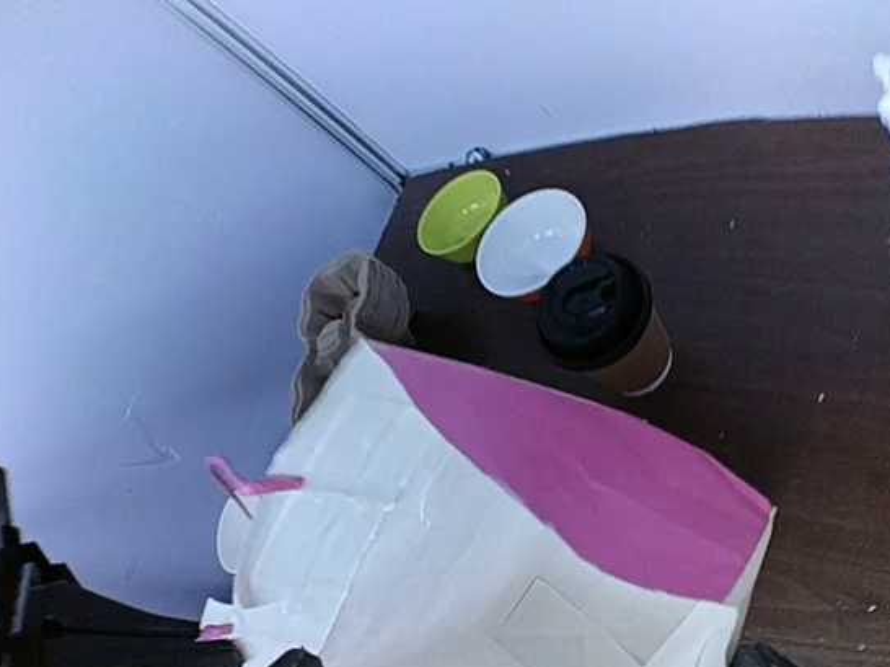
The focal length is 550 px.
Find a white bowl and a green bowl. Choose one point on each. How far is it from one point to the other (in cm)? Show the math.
White bowl: at (533, 237), depth ≈ 53.0 cm
Green bowl: at (462, 211), depth ≈ 62.5 cm
Difference across the image ≈ 10.0 cm
Depth difference = 62.5 - 53.0 = 9.5 cm
Distance = sqrt(difference across the image^2 + depth difference^2) = sqrt(10.0^2 + 9.5^2) = 13.8 cm
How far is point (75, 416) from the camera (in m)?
0.500
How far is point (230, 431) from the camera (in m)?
0.671
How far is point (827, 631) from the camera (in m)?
0.294
